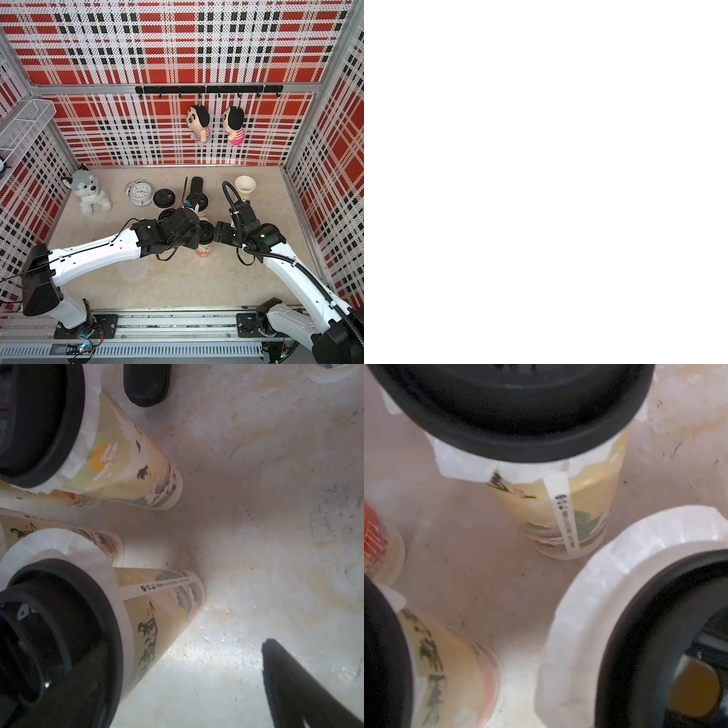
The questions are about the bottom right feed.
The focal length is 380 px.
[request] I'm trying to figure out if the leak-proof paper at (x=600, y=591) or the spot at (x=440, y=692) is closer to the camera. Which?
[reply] The closer one is the leak-proof paper at (x=600, y=591).
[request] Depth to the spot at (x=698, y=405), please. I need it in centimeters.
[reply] The depth is 31.6 centimeters.
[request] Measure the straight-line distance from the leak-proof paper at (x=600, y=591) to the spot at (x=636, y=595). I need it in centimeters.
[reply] Just about 1.4 centimeters.
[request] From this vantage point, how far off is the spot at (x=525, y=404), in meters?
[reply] Approximately 0.117 meters.
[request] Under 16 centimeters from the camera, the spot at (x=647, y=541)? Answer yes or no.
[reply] Yes
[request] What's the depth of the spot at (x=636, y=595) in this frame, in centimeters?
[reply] 10.5 centimeters or so.
